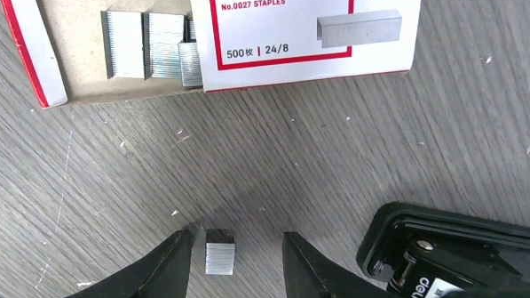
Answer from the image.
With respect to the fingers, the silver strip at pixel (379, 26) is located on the right.
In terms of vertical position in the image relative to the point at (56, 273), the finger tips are further up.
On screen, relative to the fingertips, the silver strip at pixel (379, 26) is higher.
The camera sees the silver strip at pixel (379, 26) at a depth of 10.6 centimeters.
